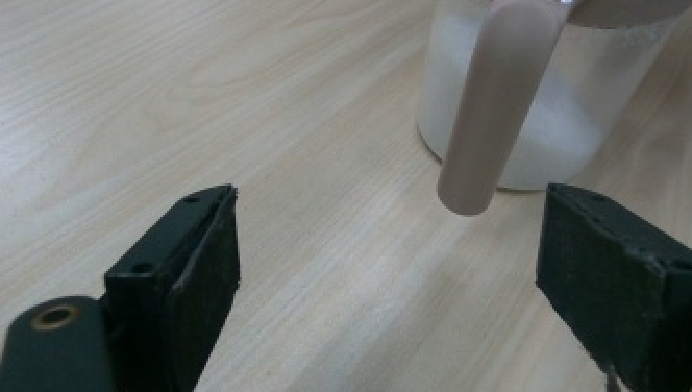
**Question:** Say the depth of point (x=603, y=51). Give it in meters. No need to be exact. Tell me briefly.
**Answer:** The z-distance from the camera to point (x=603, y=51) is 0.13 m.

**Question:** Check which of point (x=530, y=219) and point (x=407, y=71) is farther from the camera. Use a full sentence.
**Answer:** In this photo, of point (x=530, y=219) and point (x=407, y=71), the more distant one is point (x=407, y=71).

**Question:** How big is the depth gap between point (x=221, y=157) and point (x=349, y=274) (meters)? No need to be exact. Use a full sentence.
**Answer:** Seen from the camera, point (x=221, y=157) lies further off than point (x=349, y=274) by about 0.03 m.

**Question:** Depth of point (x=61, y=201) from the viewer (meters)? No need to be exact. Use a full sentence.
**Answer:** The distance from the camera to point (x=61, y=201) comes out to 0.18 m.

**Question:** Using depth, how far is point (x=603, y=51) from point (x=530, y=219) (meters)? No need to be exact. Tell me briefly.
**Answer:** As the crow flies, point (x=603, y=51) to point (x=530, y=219) is 0.07 m.

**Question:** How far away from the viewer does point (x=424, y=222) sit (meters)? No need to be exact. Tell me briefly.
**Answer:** Measured from the camera, point (x=424, y=222) is 0.18 m away.

